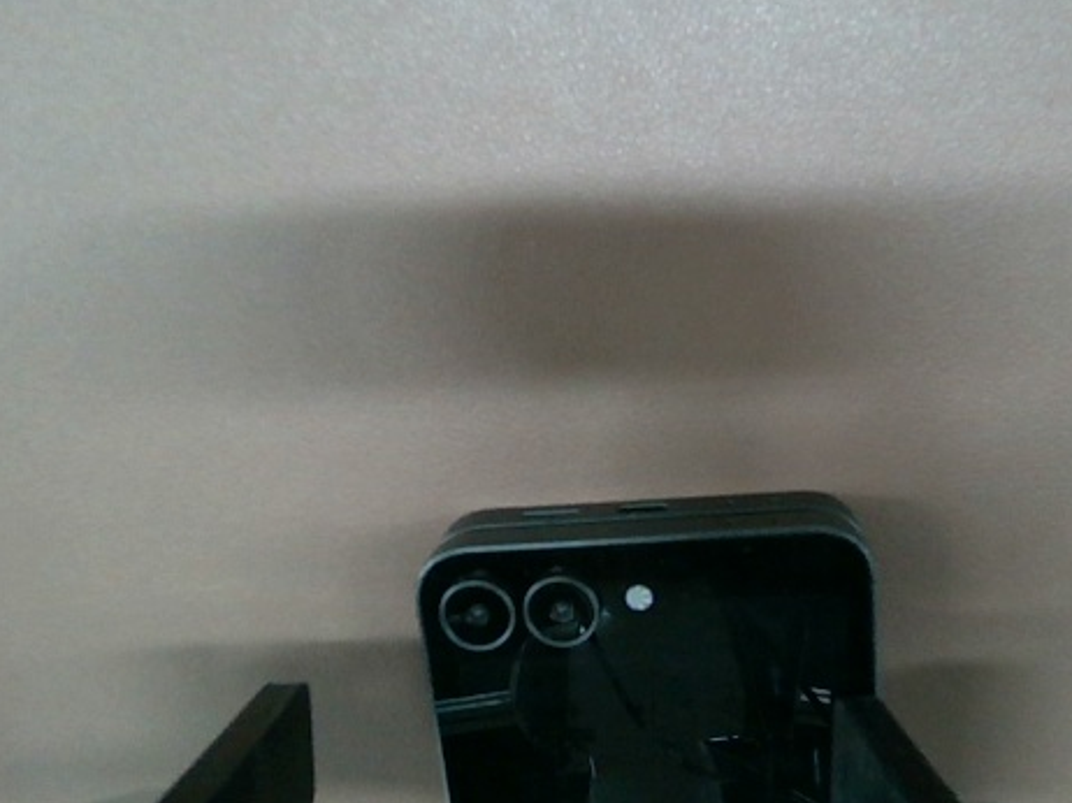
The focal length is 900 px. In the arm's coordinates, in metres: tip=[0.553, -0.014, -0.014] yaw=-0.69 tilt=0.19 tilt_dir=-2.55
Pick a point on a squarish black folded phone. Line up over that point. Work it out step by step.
Squarish black folded phone: pixel (650, 604)
Going straight down, the gripper lands at: (577, 707)
Offset right in the picture ≈ 0.014 m
Offset up in the picture ≈ 0.033 m
Picture right, in the arm's axes = (cos(yaw), sin(yaw)) = (cos(-0.69), sin(-0.69)) = (0.771, -0.637)
Picture up, in the arm's axes = (-sin(yaw), cos(yaw)) = (0.637, 0.771)
Move = offset right * picture right + offset up * picture up = 0.014 * (0.771, -0.637) + 0.033 * (0.637, 0.771) = (0.032, 0.017) m
Goal = tip + move = (0.553, -0.014) + (0.032, 0.017) = (0.585, 0.003) m
Length of the move = sqrt(0.032^2 + 0.017^2) = 0.036 m
Lined up to begin with (within 0.02 m)? 0.036 >= 0.02, so no
